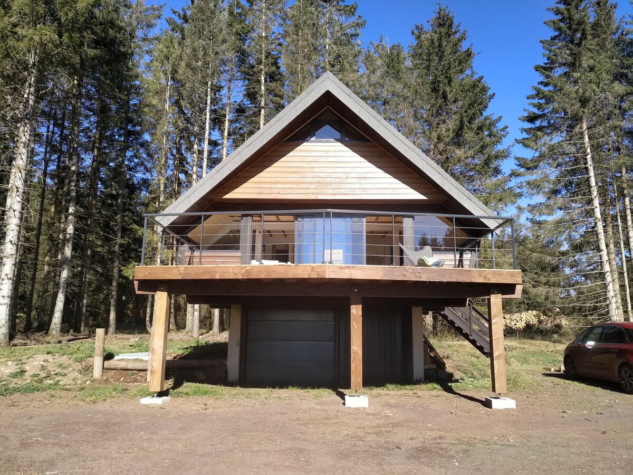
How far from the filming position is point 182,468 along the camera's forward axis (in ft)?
16.3

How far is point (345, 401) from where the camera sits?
878 cm

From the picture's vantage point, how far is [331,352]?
41.2 ft

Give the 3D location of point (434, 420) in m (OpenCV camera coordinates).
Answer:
(2.14, 3.33, 7.76)

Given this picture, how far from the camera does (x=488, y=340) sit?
14.6 metres

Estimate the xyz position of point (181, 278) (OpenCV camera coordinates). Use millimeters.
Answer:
(-2948, 894, 9344)

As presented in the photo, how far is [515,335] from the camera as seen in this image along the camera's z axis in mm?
28547

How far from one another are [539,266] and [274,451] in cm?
2545

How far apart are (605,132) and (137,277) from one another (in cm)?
2611

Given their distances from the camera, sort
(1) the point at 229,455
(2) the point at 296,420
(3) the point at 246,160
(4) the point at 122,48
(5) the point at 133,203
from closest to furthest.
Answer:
(1) the point at 229,455 < (2) the point at 296,420 < (3) the point at 246,160 < (4) the point at 122,48 < (5) the point at 133,203

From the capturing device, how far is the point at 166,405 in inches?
349

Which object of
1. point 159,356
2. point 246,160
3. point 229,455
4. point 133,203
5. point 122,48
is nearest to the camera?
point 229,455

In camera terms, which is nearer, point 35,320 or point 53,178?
point 53,178

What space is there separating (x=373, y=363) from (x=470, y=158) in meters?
15.8

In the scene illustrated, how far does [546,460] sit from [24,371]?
12378 millimetres

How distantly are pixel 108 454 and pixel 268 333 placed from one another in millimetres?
7288

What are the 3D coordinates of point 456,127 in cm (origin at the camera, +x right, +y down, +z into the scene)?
(790, -623, 2420)

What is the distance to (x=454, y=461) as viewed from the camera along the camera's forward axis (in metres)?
5.38

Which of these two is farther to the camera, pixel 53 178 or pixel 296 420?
pixel 53 178

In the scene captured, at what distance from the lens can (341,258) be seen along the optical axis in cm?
1173

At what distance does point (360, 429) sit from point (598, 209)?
2129cm

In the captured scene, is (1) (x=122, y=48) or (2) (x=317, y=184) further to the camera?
(1) (x=122, y=48)

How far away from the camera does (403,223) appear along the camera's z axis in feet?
39.8
